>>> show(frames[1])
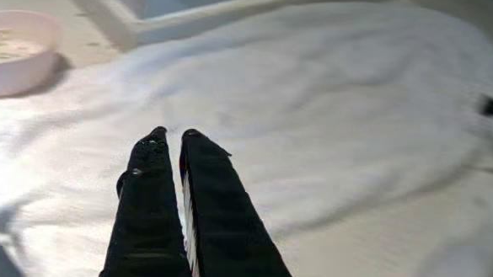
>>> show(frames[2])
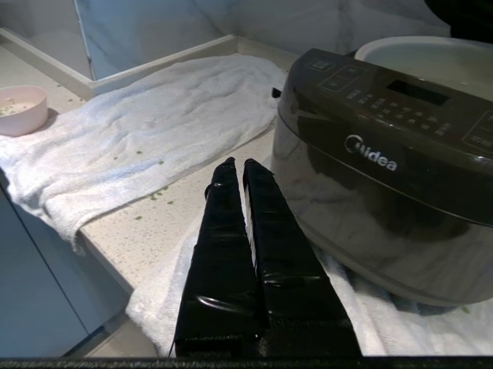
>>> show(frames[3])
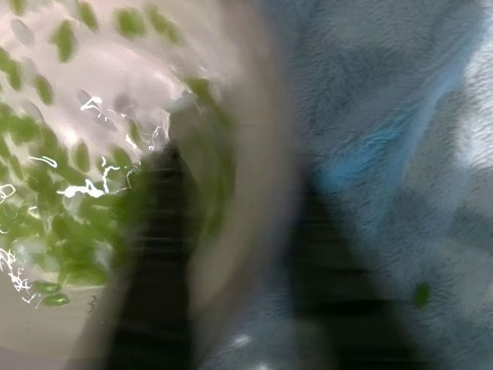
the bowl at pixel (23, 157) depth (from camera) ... 5 inches
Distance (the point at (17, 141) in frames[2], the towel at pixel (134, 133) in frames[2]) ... 7 inches
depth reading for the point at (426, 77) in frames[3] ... 5 inches
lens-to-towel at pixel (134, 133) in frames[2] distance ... 21 inches
